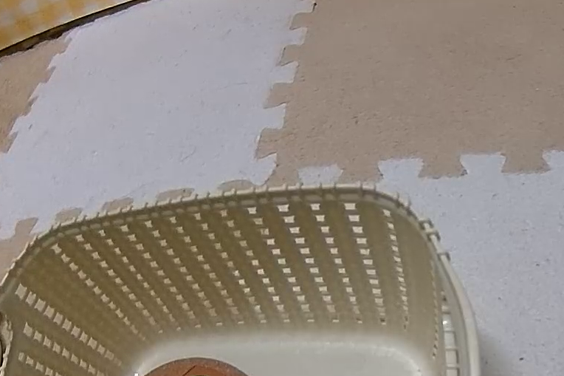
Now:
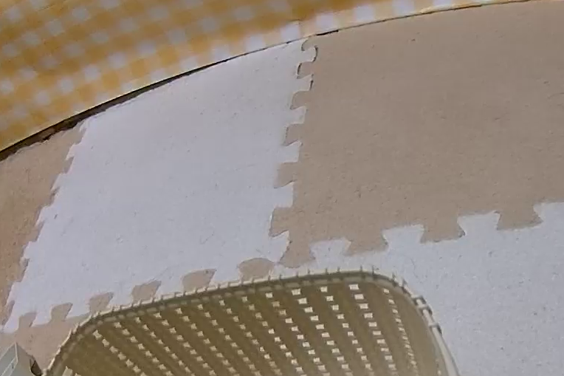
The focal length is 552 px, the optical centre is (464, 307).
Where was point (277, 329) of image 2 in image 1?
[257, 251]
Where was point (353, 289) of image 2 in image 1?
[349, 209]
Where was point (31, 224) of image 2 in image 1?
[4, 134]
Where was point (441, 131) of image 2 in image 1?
[449, 65]
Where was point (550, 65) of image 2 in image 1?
out of view
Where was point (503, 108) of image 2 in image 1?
[517, 49]
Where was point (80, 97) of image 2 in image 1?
[69, 5]
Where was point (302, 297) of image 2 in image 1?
[289, 214]
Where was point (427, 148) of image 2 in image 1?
[432, 81]
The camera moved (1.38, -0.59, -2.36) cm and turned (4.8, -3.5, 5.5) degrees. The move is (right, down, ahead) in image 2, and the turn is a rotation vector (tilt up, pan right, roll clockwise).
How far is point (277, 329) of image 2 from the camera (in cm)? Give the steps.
Same point in image 1: (257, 251)
Lens distortion: too large to triangulate
Depth ≈ 22.5 cm
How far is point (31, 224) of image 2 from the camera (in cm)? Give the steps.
Same point in image 1: (4, 134)
Lens distortion: too large to triangulate
Depth ≈ 42.1 cm
